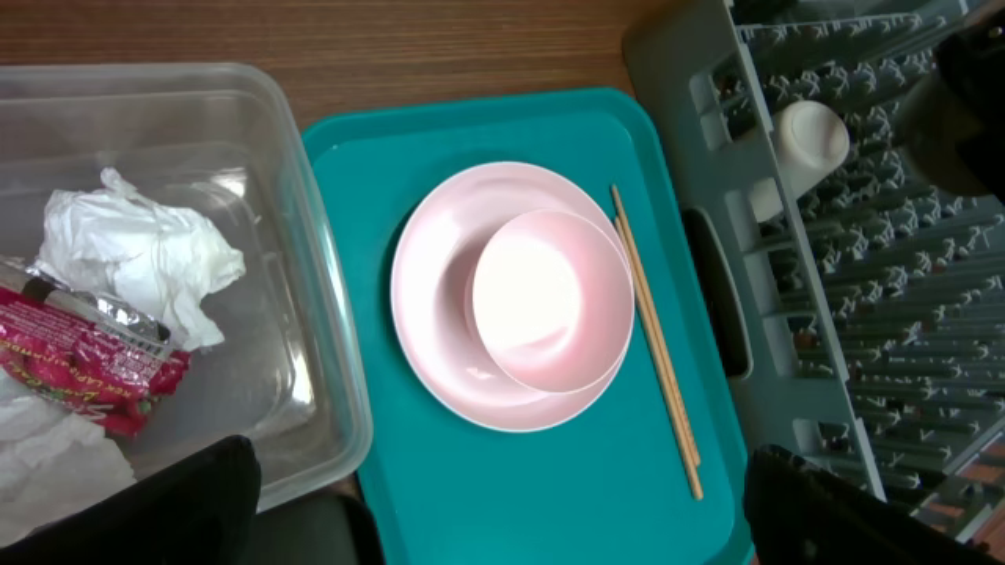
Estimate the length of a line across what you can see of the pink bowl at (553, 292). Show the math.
Physical size: about 12.3 cm
Edge pixels: (552, 211), (552, 393)
Size in pixels = 393 - 211 = 182 px
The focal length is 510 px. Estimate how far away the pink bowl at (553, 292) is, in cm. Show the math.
Depth = focal length * physical size / size in pixels = 510 * 12.3 / 182 = 34.5 cm
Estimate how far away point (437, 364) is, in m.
0.333
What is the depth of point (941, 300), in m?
0.519
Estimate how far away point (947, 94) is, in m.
0.332
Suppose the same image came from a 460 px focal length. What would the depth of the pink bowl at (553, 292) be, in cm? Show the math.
Depth = focal length * physical size / size in pixels = 460 * 12.3 / 182 = 31.1 cm
